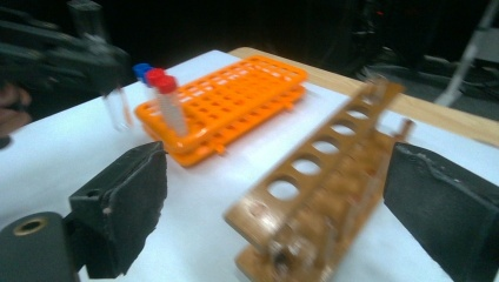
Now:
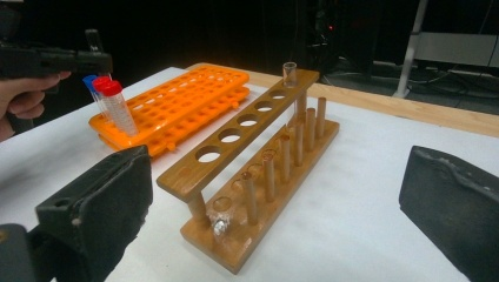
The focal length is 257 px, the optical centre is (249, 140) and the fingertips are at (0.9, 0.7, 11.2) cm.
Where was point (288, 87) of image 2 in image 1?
[368, 102]
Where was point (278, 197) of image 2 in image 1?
[347, 236]
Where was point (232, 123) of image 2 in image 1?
[306, 146]
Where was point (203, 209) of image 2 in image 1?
[265, 244]
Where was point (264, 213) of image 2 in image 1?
[332, 255]
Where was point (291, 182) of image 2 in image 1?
[362, 217]
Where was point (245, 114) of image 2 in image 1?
[321, 135]
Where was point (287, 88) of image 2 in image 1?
[367, 104]
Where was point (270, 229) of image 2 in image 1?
[336, 273]
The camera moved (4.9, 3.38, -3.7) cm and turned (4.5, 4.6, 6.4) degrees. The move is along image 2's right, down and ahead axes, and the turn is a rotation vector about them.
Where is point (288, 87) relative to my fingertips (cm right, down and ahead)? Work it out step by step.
Same point in image 1: (368, 102)
Lens distortion: small
Without the rotation = (368, 102) rotated by (-4.5, -4.6, -6.4) degrees = (339, 112)
Shift in x = 339 - 288 = 51 px
Pixels from centre = 339 - 249 = 90 px
Depth = (focal length × move right - pixels from centre × move ahead) / shift = (257 × 4.9 - 90 × (-3.7)) / 51 = (1259.3 - (-333)) / 51 = 1592.3 / 51 = 31.2 cm
Right of the camera ≈ 4.9 cm
Down from the camera ≈ -6.5 cm
From the fingertips = (right, down, depth) - fingertips = (4.9, -6.5, 31.2) - (0.9, 0.7, 11.2) = (4.0, -7.2, 20.0) cm
Between the fingers? no
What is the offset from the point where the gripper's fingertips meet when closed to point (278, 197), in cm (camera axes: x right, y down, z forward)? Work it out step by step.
Same point in image 1: (347, 236)
Lens distortion: small
Without the rotation = (347, 236) rotated by (-4.5, -4.6, -6.4) degrees = (338, 246)
Shift in x = 338 - 278 = 60 px
Pixels from centre = 338 - 249 = 89 px
Depth = (focal length × move right - pixels from centre × move ahead) / shift = (257 × 4.9 - 89 × (-3.7)) / 60 = (1259.3 - (-329.3)) / 60 = 1588.6 / 60 = 26.5 cm
Right of the camera = (x - centre x) × depth / focal length = (278 - 249) × 26.5 / 257 = 3.0 cm
Down from the camera = (y - centre y) × depth / focal length = (197 - 140) × 26.5 / 257 = 5.9 cm
From the fingertips = (right, down, depth) - fingertips = (3.0, 5.9, 26.5) - (0.9, 0.7, 11.2) = (2.1, 5.2, 15.3) cm
Between the fingers? no
